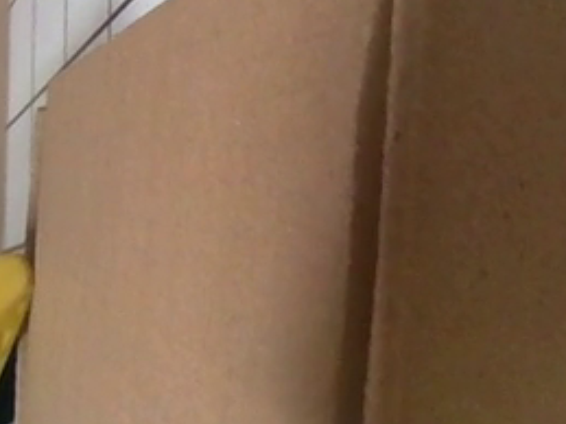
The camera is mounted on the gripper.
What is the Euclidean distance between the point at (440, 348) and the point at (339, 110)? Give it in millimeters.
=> 30 mm.
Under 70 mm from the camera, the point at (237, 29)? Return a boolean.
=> False
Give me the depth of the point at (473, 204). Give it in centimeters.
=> 9.4 cm.
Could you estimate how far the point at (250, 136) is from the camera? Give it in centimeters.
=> 12.9 cm.
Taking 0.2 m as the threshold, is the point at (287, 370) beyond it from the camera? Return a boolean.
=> False
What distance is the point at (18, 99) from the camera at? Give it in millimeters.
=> 692 mm.
